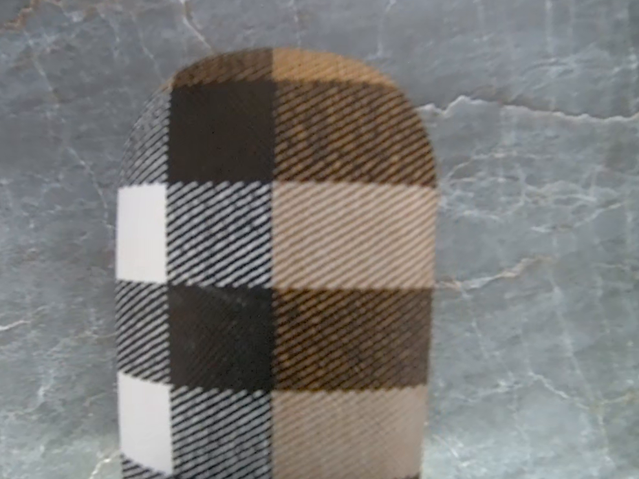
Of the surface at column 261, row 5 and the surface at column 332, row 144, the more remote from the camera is the surface at column 261, row 5.
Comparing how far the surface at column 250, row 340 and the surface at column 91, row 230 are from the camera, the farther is the surface at column 91, row 230.
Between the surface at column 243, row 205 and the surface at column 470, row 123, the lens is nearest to the surface at column 243, row 205.
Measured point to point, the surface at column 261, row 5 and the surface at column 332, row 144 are 5.7 centimeters apart.
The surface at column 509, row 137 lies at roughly 12.3 centimeters from the camera.
